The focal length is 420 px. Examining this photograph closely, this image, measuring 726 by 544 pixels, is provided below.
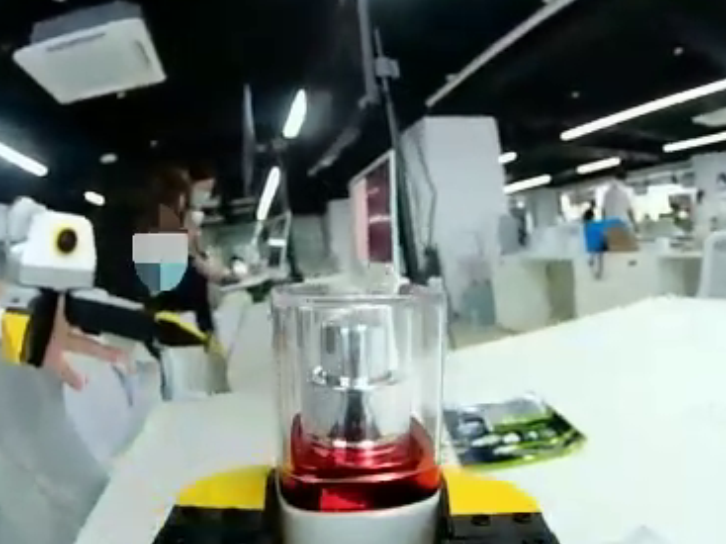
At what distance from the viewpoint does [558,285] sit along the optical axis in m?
3.698

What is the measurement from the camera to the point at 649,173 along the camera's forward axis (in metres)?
4.739

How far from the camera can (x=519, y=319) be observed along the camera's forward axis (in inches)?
148.06

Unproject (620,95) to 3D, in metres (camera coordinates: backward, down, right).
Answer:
(-4.167, -2.208, 3.193)

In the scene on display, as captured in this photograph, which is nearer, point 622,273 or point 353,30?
point 353,30

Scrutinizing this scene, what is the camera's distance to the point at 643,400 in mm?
372

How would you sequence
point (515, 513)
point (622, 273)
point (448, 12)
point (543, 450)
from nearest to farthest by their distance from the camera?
point (515, 513) → point (543, 450) → point (622, 273) → point (448, 12)

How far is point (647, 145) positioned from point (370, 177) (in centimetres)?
582.5

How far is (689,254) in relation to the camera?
1.929 metres

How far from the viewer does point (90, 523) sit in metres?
0.251

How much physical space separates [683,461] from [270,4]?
3.228 m

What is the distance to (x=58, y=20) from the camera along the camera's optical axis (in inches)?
72.21

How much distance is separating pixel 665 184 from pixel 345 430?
20.084 ft

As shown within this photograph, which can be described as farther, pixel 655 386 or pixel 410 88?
pixel 410 88

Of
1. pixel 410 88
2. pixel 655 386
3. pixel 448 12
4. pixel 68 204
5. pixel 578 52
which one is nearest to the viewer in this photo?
pixel 655 386

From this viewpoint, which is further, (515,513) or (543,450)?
(543,450)

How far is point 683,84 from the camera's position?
3.516 metres

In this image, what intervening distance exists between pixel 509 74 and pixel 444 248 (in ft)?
6.828

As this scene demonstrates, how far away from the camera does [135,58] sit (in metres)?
2.360

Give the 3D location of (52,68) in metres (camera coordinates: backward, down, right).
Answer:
(-2.079, -1.447, -2.182)

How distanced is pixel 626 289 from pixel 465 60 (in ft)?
8.866

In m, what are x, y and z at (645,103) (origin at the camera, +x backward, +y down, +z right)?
(-4.201, -2.198, 3.656)

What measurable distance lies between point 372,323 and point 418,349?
12mm
